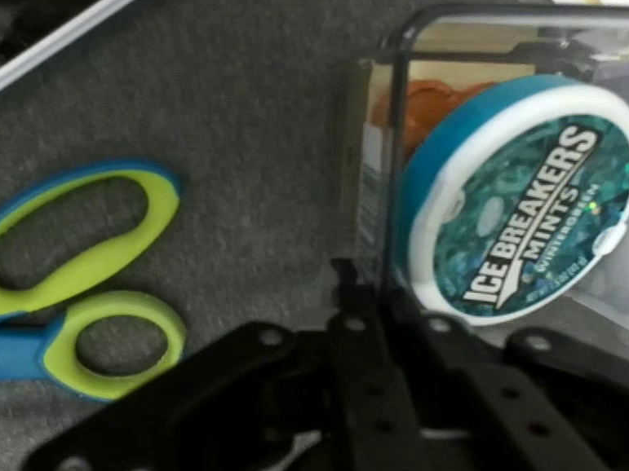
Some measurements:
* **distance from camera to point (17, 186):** 0.19 meters
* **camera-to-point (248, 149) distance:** 0.21 meters
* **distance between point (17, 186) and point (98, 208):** 0.03 meters
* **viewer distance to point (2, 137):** 0.18 meters
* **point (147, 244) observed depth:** 0.19 meters
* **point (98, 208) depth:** 0.19 meters
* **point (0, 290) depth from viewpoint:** 0.19 meters
